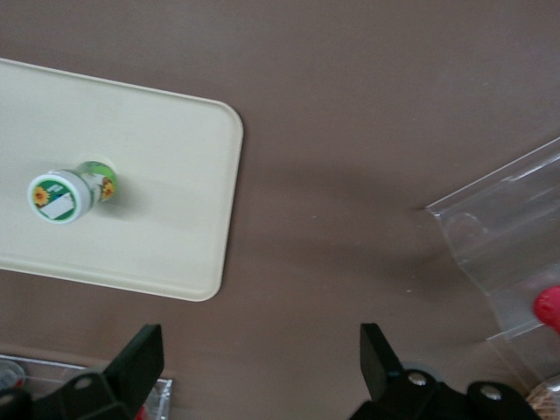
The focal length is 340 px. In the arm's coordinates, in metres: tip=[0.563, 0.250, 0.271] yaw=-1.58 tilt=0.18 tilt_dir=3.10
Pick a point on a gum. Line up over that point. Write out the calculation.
Gum: at (66, 194)
Going straight down, the gripper lands at: (278, 185)
Gap right in the image ≈ -0.213 m
Gap up in the image ≈ 0.016 m (measured in the arm's xy plane; from this camera angle, the point appears below the landing spot)
Image right, in the arm's axes = (cos(yaw), sin(yaw)) = (cos(-1.58), sin(-1.58)) = (-0.009, -1.000)
Image up, in the arm's axes = (-sin(yaw), cos(yaw)) = (1.000, -0.009)
Move = gap right × image right + gap up × image up = -0.213 × (-0.009, -1.000) + 0.016 × (1.000, -0.009) = (0.018, 0.213) m
Target = tip + move = (0.563, 0.250) + (0.018, 0.213) = (0.581, 0.463) m
Length of the move = √(0.018² + 0.213²) = 0.214 m
Lined up to begin with (within 0.02 m)? 0.214 ≥ 0.02, so no
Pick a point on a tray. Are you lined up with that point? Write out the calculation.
Tray: at (166, 166)
Going straight down, the gripper lands at: (278, 185)
Gap right in the image ≈ -0.137 m
Gap up in the image ≈ 0.028 m
Image right, in the arm's axes = (cos(yaw), sin(yaw)) = (cos(-1.58), sin(-1.58)) = (-0.009, -1.000)
Image up, in the arm's axes = (-sin(yaw), cos(yaw)) = (1.000, -0.009)
Move = gap right × image right + gap up × image up = -0.137 × (-0.009, -1.000) + 0.028 × (1.000, -0.009) = (0.029, 0.137) m
Target = tip + move = (0.563, 0.250) + (0.029, 0.137) = (0.592, 0.387) m
Length of the move = √(0.029² + 0.137²) = 0.140 m
Lined up (within 0.02 m)? 0.140 ≥ 0.02, so no
